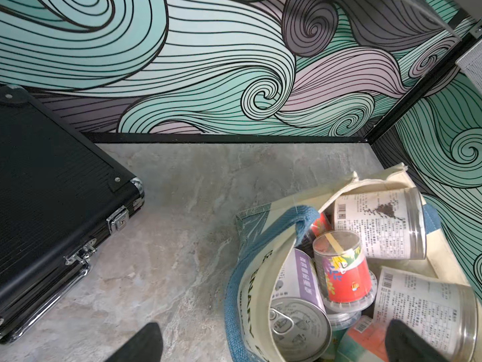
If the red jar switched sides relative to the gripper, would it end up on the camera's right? no
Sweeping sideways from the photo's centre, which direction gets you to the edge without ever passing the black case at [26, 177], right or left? right
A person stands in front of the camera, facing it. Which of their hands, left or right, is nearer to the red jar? left
